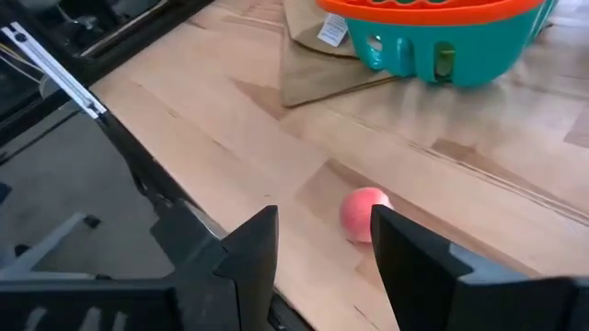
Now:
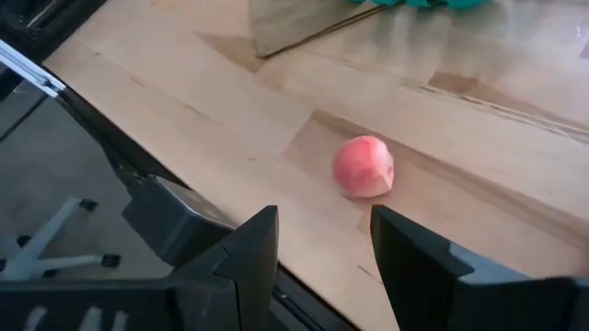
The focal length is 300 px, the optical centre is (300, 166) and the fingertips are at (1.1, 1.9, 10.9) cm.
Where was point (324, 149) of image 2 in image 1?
[334, 195]
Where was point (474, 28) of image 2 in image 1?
[476, 105]
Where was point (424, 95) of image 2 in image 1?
[426, 157]
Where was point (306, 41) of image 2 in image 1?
[327, 98]
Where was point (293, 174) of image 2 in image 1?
[303, 214]
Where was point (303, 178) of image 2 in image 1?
[311, 219]
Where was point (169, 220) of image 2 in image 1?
[193, 240]
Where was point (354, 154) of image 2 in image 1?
[360, 203]
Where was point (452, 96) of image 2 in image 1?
[451, 161]
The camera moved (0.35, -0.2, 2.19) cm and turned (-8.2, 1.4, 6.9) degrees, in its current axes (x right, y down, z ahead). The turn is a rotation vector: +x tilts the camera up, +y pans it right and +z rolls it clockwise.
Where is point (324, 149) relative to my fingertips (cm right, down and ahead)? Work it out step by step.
Match in image 1: (334, 195)
Lens distortion: small
Corrected for the turn = (334, 195) rotated by (8.2, -1.4, -6.9) degrees = (327, 148)
Parallax in x = 327 − 324 = 3 px, too small to triangulate
Depth by eye ≈ 18.9 cm
Right of the camera = (x − centre x) × depth / focal length = (324 − 300) × 18.9 / 300 = 1.5 cm
Down from the camera = (y − centre y) × depth / focal length = (149 − 166) × 18.9 / 300 = -1.1 cm
From the fingertips = (right, down, depth) − fingertips = (1.5, -1.1, 18.9) − (1.1, 1.9, 10.9) = (0.4, -3.0, 8.0) cm
Is that point where the fingertips would close? no
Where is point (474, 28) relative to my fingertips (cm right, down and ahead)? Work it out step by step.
Match in image 1: (476, 105)
Lens distortion: small, but the shift is too small to rely on once the turn is undone
Depth by eye ≈ 19.2 cm
Right of the camera ≈ 11.3 cm
Down from the camera ≈ -9.0 cm
From the fingertips = (right, down, depth) − fingertips = (11.3, -9.0, 19.2) − (1.1, 1.9, 10.9) = (10.2, -10.9, 8.3) cm
Is that point where the fingertips would close? no
